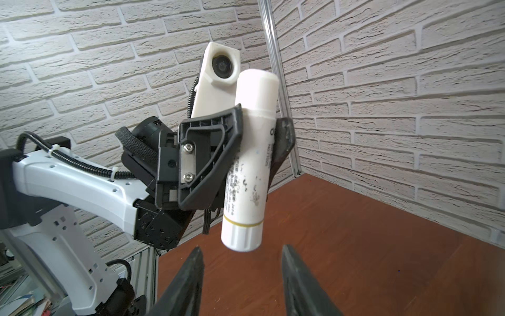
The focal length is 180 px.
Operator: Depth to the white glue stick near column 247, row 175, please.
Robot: 9.2 centimetres
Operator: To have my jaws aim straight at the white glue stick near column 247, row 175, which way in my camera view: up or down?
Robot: Up
